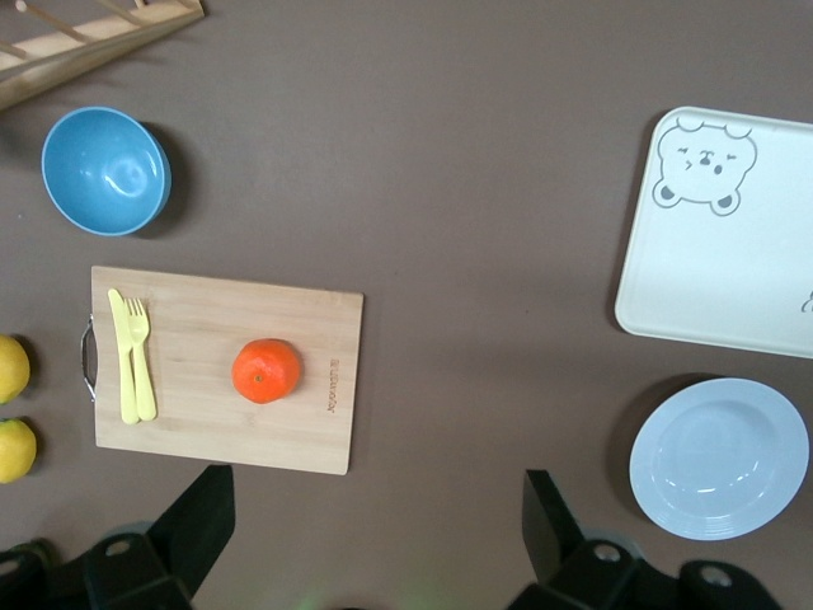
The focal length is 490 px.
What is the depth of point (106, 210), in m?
0.565
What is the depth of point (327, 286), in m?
0.600
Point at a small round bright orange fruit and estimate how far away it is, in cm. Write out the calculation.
Position in the image: (267, 369)
Opposite edges: (233, 380), (298, 358)
Span in pixels = √((298 − 233)² + (380 − 358)²) = 69 px
True span ≈ 7.6 cm
Distance = focal length × true span ÷ span in pixels = 490 × 7.6 ÷ 69 = 54.0 cm
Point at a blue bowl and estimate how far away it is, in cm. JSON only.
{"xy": [106, 168], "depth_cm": 56.1}
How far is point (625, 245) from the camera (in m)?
0.586
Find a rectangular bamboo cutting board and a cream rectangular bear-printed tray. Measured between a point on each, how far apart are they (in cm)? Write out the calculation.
Rectangular bamboo cutting board: pixel (205, 318), depth ≈ 59.9 cm
Cream rectangular bear-printed tray: pixel (718, 263), depth ≈ 58.5 cm
Gap across the image ≈ 62.3 cm
Depth gap = 59.9 − 58.5 = 1.4 cm
Distance = √(gap across the image² + depth gap²) = √(62.3² + 1.4²) = 62.3 cm
